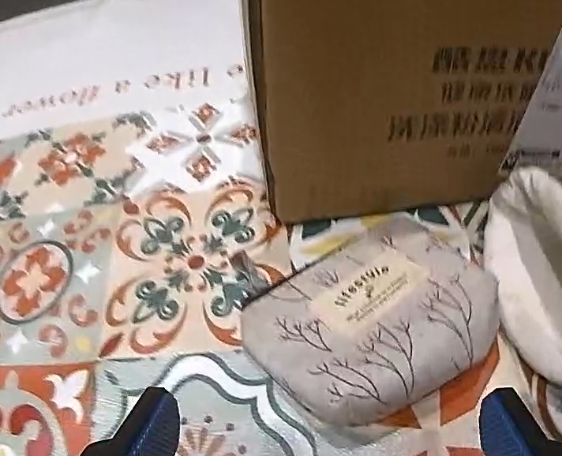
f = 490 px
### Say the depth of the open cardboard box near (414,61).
Approx. 0.177 metres

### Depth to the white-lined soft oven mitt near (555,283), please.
Approx. 0.177 metres

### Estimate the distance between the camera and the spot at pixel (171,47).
Approx. 0.395 metres

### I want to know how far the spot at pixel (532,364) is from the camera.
Approx. 0.176 metres

